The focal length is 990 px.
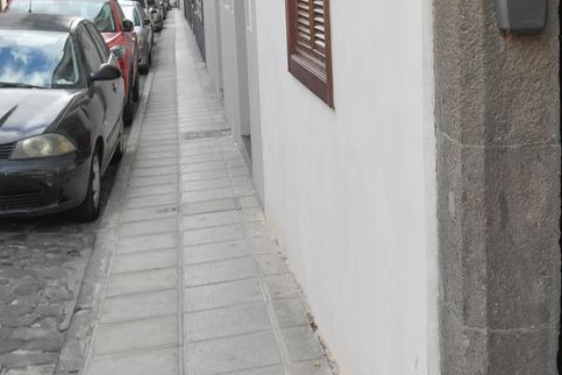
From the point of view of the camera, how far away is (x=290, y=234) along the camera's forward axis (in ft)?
19.9

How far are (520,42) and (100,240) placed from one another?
5708 millimetres

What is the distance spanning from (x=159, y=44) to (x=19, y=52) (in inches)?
832

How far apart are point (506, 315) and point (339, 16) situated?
5.96 ft

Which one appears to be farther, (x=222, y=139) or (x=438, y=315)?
(x=222, y=139)

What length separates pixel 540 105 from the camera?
2.28 m

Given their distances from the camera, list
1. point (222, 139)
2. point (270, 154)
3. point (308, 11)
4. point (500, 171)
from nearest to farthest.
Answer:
point (500, 171)
point (308, 11)
point (270, 154)
point (222, 139)

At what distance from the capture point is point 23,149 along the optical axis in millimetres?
7582

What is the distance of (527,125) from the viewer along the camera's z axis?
2.29m

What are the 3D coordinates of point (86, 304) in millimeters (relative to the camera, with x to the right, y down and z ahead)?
(-1121, 673, 6069)

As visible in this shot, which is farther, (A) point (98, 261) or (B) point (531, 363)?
(A) point (98, 261)

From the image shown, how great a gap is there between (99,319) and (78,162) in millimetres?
2354

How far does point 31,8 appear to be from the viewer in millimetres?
14992

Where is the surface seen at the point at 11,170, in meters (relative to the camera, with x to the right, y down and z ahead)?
(-1.94, -0.14, 7.51)

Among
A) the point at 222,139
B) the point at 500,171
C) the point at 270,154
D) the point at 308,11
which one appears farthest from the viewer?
the point at 222,139

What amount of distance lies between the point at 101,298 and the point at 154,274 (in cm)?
50

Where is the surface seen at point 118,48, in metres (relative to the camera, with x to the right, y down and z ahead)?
(-2.30, -2.00, 14.38)

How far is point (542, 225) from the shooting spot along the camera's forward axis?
235 centimetres

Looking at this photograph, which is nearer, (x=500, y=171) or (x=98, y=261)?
(x=500, y=171)

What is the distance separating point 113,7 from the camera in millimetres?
16455

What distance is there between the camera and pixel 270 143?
6.66 metres

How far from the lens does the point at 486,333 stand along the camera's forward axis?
2408 millimetres

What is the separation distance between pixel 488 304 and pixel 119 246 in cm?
521
